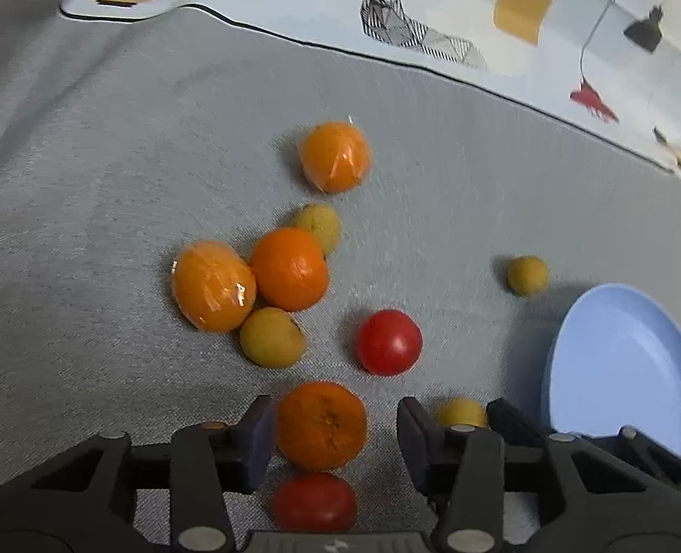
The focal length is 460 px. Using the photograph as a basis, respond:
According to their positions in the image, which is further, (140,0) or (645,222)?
(645,222)

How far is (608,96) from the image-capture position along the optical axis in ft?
1.482

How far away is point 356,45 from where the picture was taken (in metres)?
0.332

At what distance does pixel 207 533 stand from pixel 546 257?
0.298 m

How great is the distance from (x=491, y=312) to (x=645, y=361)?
0.146 m

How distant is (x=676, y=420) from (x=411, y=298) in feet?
0.802

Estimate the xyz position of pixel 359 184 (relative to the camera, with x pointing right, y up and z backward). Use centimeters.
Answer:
(1.0, 5.1, -25.2)

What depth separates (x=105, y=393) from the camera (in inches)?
6.74

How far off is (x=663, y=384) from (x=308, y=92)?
1.117ft

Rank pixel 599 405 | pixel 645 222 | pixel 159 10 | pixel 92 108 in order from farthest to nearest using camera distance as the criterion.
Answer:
pixel 645 222 > pixel 159 10 > pixel 599 405 > pixel 92 108

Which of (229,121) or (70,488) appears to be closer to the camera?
(70,488)

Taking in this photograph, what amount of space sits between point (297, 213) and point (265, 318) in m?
0.061

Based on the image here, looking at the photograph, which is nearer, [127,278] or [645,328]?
[127,278]

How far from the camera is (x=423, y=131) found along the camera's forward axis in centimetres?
31.0

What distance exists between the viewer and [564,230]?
319 mm

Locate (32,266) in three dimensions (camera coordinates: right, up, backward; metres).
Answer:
(-0.145, 0.006, -0.180)

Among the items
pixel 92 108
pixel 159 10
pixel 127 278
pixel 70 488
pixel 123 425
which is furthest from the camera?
pixel 159 10

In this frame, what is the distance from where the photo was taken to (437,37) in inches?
14.93

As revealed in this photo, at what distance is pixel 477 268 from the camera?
0.274 metres

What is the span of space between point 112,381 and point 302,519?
98 millimetres

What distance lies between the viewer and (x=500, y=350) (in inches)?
9.97

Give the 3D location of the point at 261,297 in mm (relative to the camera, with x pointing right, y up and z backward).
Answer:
(-36, -9, -204)

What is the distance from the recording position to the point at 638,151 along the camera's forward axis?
16.50 inches
